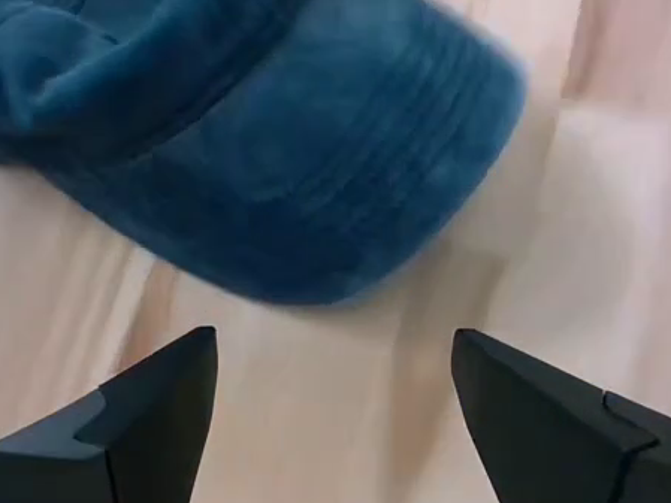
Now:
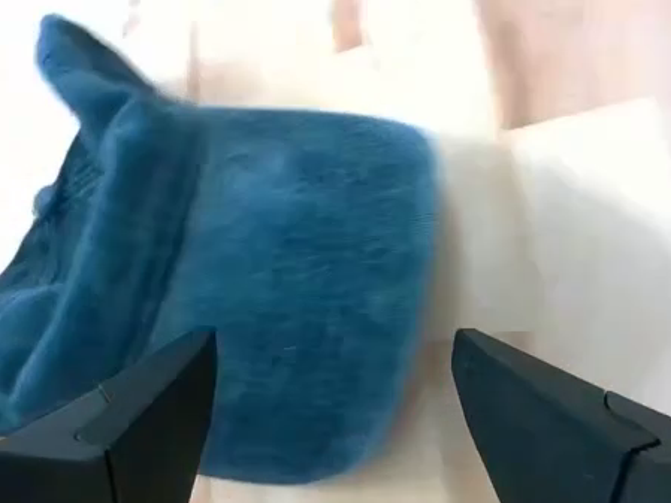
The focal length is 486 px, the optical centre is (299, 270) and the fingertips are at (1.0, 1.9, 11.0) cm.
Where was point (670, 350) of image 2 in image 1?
[600, 312]
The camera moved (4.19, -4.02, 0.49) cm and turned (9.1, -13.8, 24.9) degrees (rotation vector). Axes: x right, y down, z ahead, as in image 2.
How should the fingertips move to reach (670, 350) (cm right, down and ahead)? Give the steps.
Match in image 1: (600, 312)
Lens distortion: small
Corrected for the turn = (600, 312) rotated by (-9.1, 13.8, -24.9) degrees = (798, 216)
Disparity in y = 216 − 350 = -134 px
Pixels from centre = 216 − 270 = -54 px
Depth = (focal length × move down − pixels from centre × move ahead) / disparity = (486 × (-4.02) − (-54) × 0.49) / (-134) = (-1953.72 − (-26.46)) / (-134) = -1927.26 / (-134) = 14.4 cm
Right of the camera ≈ 11.2 cm
Down from the camera ≈ 2.4 cm
Offset = (right, down, depth) − fingertips = (11.2, 2.4, 14.4) − (1.0, 1.9, 11.0) = (10.2, 0.5, 3.4) cm
Between the fingers? no
